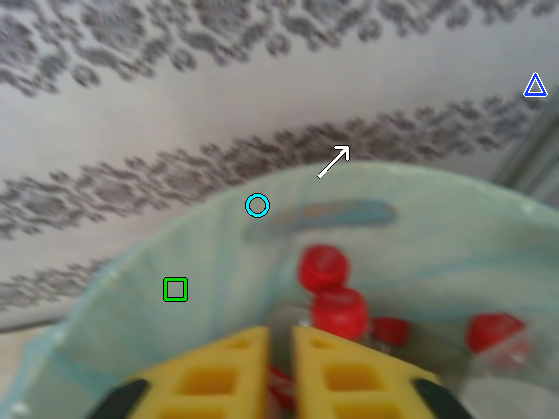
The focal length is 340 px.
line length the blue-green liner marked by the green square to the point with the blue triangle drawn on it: 0.318 m.
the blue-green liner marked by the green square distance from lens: 0.166 m.
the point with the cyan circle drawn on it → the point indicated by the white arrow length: 0.154 m.
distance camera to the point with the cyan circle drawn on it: 0.175 m.
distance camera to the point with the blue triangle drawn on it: 0.279 m.
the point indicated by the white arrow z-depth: 0.301 m.
